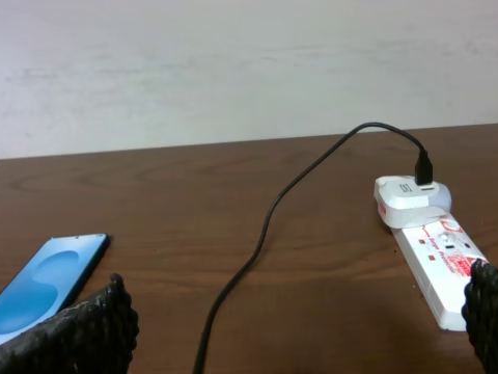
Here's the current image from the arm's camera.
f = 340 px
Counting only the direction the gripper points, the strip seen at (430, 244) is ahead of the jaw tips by 20 centimeters.
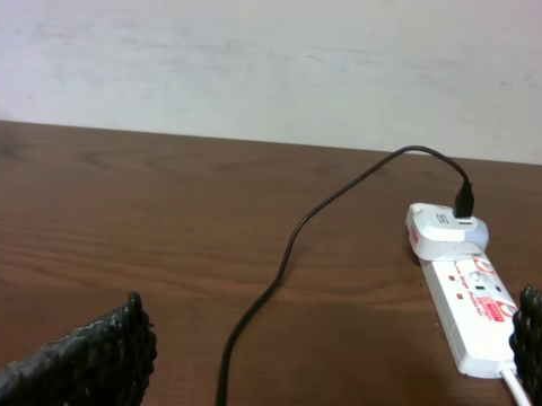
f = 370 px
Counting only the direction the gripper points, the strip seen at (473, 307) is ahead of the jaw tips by 17 centimeters.
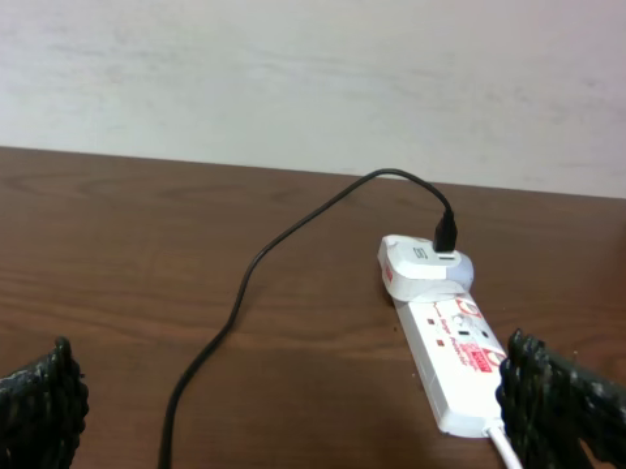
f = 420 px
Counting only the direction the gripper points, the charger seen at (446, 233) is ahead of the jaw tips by 25 centimeters.
